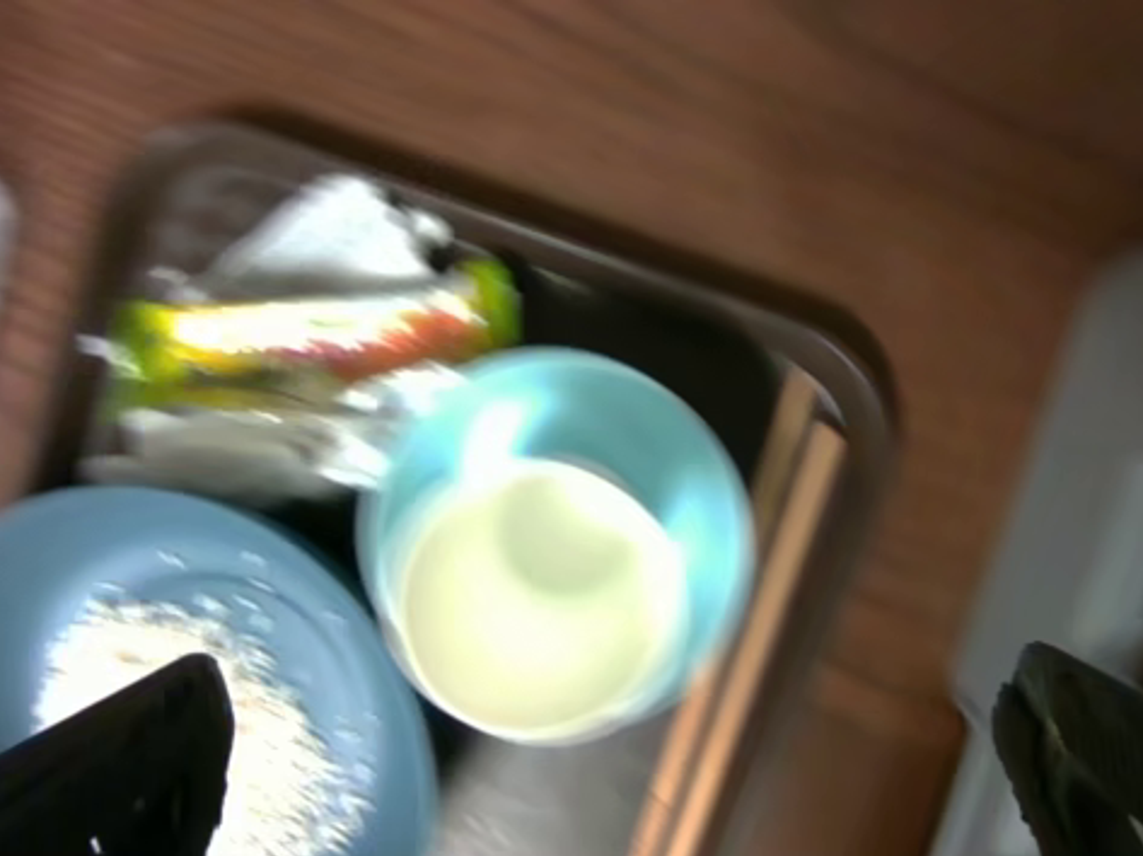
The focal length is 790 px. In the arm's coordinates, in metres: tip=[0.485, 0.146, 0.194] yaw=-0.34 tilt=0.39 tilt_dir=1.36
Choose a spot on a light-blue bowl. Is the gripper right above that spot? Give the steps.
Light-blue bowl: pixel (552, 402)
Where the gripper would land: (627, 546)
Gap right in the image: about -0.026 m
Gap up in the image: about 0.038 m
Image right, in the arm's axes = (cos(yaw), sin(yaw)) = (cos(-0.34), sin(-0.34)) = (0.943, -0.333)
Image up, in the arm's axes = (-sin(yaw), cos(yaw)) = (0.333, 0.943)
Move = gap right * image right + gap up * image up = -0.026 * (0.943, -0.333) + 0.038 * (0.333, 0.943) = (-0.012, 0.044) m
New position = tip + move = (0.485, 0.146) + (-0.012, 0.044) = (0.473, 0.190) m
Length of the move = sqrt((-0.012)^2 + 0.044^2) = 0.046 m
Lined up (within 0.02 m)? 0.046 >= 0.02, so no
